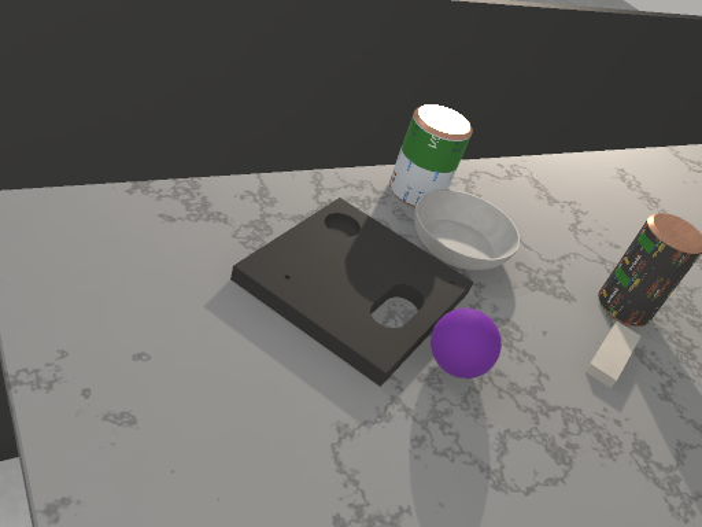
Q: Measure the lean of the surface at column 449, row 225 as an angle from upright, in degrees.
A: 88 degrees
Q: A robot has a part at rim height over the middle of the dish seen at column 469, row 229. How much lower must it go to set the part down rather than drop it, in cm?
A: 3.2 cm
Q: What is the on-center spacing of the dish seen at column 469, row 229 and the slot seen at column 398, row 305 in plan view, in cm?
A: 17.1 cm
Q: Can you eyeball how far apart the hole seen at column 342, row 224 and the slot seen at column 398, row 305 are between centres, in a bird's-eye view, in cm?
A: 12.8 cm
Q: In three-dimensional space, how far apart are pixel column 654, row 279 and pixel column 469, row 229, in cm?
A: 22.0 cm
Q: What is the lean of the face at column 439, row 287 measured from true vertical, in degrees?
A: 90 degrees
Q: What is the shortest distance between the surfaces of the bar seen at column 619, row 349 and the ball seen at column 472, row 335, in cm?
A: 11.9 cm
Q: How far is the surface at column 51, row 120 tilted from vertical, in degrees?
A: 0 degrees
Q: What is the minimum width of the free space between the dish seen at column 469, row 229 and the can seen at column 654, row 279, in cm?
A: 11.2 cm
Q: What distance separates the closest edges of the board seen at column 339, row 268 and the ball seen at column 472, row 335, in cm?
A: 0.8 cm
